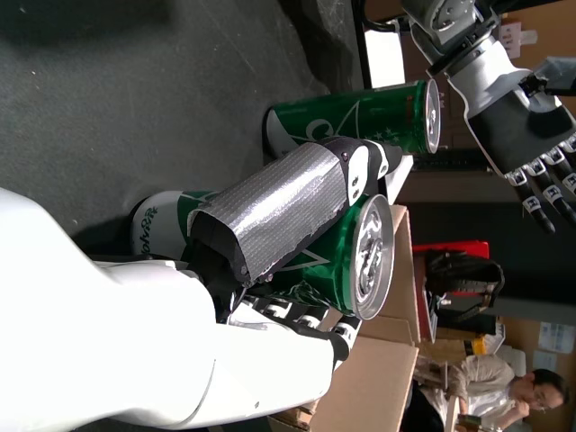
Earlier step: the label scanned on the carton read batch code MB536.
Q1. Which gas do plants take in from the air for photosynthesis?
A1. Carbon dioxide

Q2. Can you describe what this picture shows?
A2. A robot hand is holding a green drink can beside another one on a dark surface, with a second robot hand, a cardboard box and a person in the background.

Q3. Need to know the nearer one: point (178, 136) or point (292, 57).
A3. point (178, 136)

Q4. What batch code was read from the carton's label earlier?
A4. The batch code was MB536.

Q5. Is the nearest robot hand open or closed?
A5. It is closed around an object.

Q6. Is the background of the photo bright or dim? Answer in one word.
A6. Dim

